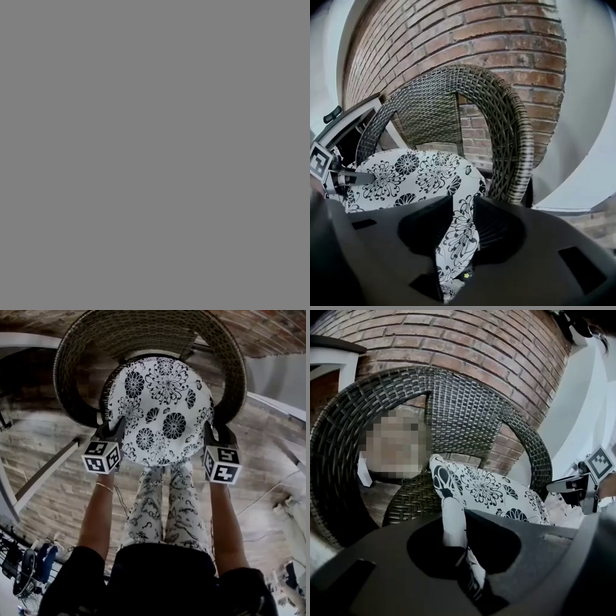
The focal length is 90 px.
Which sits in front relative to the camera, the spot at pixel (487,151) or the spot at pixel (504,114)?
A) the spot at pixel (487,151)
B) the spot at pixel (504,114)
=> B) the spot at pixel (504,114)
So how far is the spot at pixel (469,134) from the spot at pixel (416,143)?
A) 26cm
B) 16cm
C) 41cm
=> A) 26cm
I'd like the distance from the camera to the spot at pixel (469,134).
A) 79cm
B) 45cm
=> B) 45cm
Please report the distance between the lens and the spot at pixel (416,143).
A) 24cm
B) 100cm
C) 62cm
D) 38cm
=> D) 38cm
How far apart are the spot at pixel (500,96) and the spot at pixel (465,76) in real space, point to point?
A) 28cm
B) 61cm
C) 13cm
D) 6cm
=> C) 13cm
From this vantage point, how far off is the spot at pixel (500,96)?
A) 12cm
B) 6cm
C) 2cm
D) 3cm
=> A) 12cm
